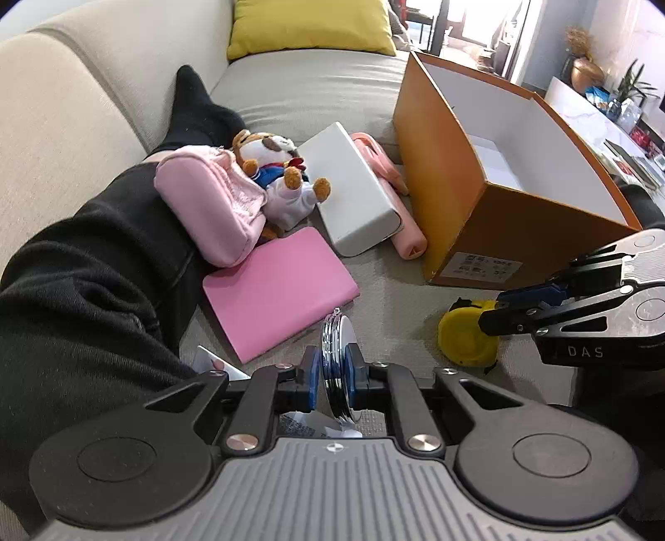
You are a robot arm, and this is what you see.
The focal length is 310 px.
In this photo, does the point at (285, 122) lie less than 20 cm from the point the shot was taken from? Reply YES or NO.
NO

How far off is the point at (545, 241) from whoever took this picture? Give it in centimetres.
21.1 cm

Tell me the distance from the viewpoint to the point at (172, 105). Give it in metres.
0.371 m

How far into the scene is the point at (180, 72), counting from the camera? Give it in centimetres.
38.1 cm

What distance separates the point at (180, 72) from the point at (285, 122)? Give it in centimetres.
22.1 cm

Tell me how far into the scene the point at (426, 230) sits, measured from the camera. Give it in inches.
10.8 in

